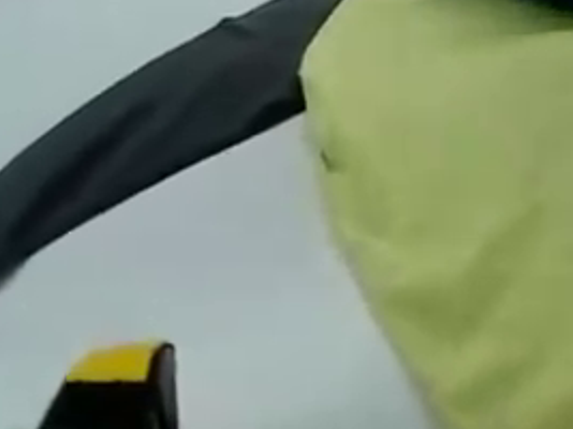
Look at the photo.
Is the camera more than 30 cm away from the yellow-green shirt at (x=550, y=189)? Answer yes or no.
No
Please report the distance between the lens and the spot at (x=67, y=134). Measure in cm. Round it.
I'd say 30 cm.
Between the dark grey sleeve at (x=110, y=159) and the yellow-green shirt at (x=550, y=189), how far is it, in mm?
Around 258 mm, point to point.
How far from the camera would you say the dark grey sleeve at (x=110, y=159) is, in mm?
It's roughly 271 mm from the lens.
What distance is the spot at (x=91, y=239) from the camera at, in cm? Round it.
The camera is 24 cm from the spot at (x=91, y=239).
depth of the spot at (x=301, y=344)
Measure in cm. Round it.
Close to 18 cm.
